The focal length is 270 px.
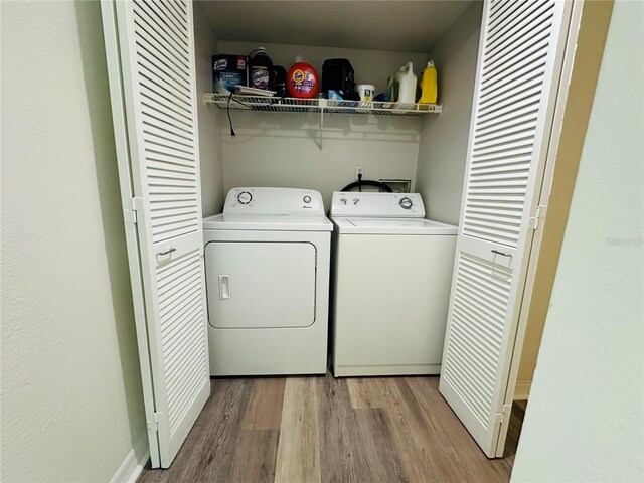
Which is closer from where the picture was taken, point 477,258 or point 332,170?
point 477,258

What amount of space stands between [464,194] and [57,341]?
5.95 feet

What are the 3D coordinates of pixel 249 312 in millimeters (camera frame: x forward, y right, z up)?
(1711, -463, -450)

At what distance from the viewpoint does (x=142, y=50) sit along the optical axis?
967 mm

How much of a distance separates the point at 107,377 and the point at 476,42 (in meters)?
2.59

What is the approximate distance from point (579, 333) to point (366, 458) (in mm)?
1291

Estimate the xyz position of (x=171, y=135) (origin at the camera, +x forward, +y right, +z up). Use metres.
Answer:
(1.18, -0.66, 0.46)

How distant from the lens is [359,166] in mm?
2467

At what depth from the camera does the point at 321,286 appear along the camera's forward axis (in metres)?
1.72

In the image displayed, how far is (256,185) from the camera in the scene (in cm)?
244

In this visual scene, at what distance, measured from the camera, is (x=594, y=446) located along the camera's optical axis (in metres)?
0.38

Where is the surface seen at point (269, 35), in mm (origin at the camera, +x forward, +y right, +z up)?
(2115, -414, 1614)

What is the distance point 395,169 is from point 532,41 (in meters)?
1.47

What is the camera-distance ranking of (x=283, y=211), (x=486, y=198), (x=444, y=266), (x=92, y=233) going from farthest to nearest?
(x=283, y=211), (x=444, y=266), (x=486, y=198), (x=92, y=233)

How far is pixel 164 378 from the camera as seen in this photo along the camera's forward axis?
115cm

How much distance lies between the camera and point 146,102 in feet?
3.27

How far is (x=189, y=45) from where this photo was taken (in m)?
1.31

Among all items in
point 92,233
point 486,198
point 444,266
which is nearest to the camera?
point 92,233

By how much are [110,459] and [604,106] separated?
173 cm

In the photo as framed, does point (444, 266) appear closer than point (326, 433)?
No

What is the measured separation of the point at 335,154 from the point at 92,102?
1.78 m

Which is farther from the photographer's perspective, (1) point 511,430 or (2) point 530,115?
(1) point 511,430

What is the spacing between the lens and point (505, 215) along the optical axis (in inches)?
46.9
